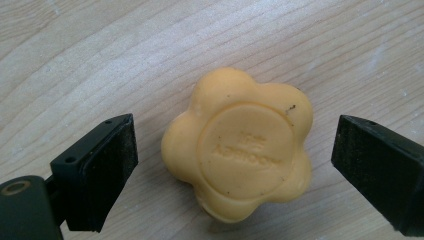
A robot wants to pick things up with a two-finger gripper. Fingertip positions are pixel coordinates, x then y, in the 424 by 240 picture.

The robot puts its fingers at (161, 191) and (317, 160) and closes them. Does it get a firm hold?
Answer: Yes

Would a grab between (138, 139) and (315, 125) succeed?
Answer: Yes

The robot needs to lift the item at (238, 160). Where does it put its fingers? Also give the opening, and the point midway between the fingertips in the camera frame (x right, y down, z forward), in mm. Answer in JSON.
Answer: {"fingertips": [[165, 185], [302, 79]], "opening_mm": 85, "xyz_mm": [11, 6, 107]}

